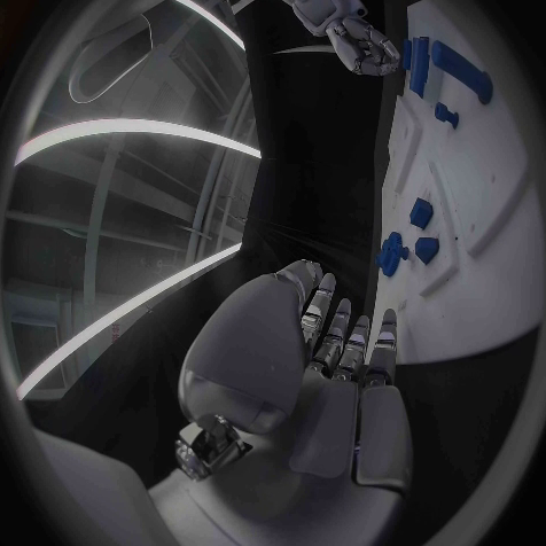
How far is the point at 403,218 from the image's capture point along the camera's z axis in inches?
7.30

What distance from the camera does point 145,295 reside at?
1.203 metres

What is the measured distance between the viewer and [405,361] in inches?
4.39

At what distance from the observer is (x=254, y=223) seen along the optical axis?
1687 mm

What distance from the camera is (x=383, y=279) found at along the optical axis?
0.761 feet

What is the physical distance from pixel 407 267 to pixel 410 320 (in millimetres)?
60

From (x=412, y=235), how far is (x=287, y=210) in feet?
4.616

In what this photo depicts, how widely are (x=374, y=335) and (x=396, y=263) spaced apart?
3.88 inches

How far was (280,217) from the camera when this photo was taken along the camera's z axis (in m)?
1.521

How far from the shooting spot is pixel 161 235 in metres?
1.912

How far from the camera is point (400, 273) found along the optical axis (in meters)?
0.171

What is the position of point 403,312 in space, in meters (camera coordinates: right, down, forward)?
(0.155, 0.038, 0.144)

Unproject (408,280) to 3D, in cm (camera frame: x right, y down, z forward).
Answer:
(16.5, 0.7, 14.5)

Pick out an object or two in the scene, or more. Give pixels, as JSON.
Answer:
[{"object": "board", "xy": [457, 215]}]
